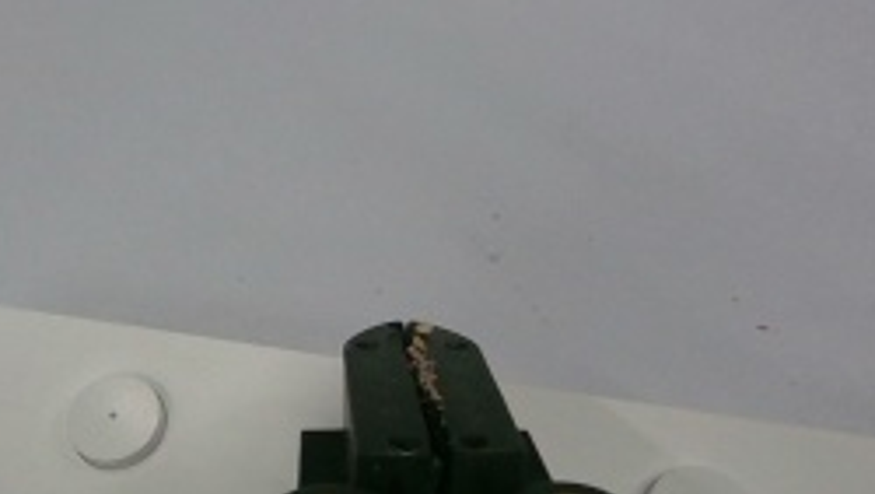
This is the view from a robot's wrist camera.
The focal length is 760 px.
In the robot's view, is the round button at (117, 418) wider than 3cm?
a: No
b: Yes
a
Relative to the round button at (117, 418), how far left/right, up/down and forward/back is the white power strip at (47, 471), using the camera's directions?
left: 1.0cm / down: 0.8cm / back: 0.2cm
